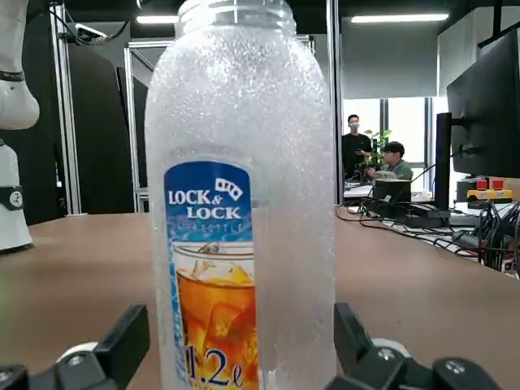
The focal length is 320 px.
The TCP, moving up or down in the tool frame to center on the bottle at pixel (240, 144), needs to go 7.8 cm up.
